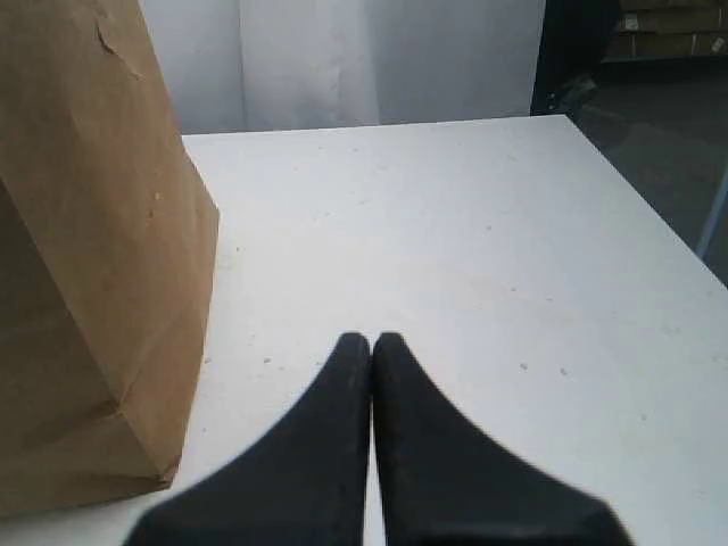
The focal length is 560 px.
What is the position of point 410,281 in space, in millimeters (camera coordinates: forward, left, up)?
(424, -35, -24)

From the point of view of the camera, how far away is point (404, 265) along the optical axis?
44.0 cm

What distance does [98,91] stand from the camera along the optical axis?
246mm

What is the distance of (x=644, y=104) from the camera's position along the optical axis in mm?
2515

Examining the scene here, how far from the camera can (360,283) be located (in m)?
0.423

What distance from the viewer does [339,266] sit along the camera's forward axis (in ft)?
1.448

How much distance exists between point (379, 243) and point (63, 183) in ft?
0.922

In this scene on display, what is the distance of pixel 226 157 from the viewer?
611 mm

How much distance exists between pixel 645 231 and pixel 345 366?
44.6cm

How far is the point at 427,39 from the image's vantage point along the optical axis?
81.0cm

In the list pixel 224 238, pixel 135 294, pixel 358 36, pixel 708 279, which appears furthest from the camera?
pixel 358 36

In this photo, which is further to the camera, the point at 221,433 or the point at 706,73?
the point at 706,73

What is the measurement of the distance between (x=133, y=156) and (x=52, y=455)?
0.469 ft

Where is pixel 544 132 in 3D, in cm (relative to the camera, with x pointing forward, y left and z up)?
(64.2, -20.6, 13.4)

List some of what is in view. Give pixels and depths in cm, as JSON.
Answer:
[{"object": "white table", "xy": [455, 228], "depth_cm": 48.3}]

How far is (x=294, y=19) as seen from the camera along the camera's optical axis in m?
0.716

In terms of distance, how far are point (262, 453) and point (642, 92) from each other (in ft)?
9.758

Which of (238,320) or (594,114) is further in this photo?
(594,114)
